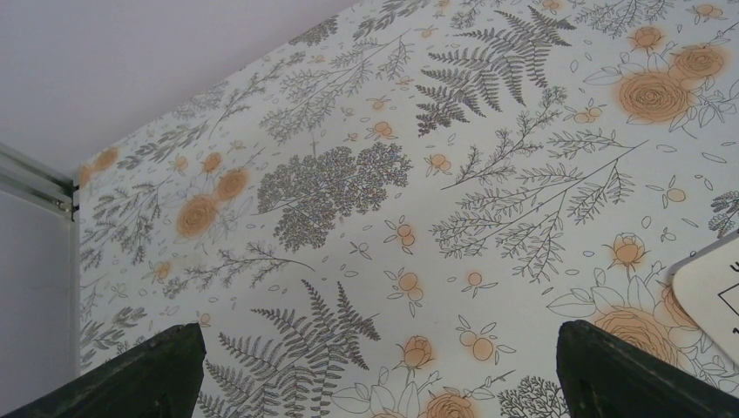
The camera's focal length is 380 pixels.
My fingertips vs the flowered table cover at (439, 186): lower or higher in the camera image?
lower

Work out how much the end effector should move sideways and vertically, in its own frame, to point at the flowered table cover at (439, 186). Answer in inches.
right by 1.8 in and down by 1.2 in

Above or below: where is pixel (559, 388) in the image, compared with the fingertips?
below

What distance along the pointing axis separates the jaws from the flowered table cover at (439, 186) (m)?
0.184 m

